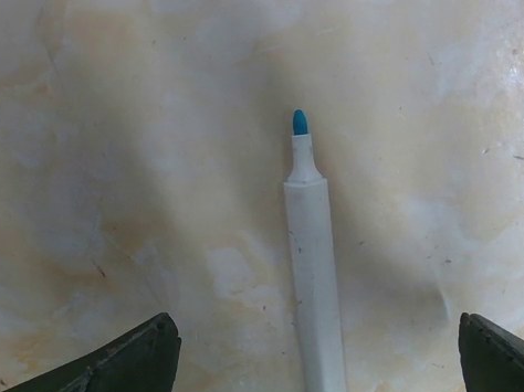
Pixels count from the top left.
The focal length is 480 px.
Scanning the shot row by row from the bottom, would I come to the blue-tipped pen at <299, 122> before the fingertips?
No.
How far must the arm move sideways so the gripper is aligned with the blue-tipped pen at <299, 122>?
To be in line with the blue-tipped pen at <299, 122>, the fingertips should slide 0.5 cm left.
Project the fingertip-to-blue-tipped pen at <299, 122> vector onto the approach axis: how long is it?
The approach depth from the fingertips to the blue-tipped pen at <299, 122> is about 3.4 cm.
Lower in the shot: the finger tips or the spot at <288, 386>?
In the shot, the spot at <288, 386> appears lower than the finger tips.
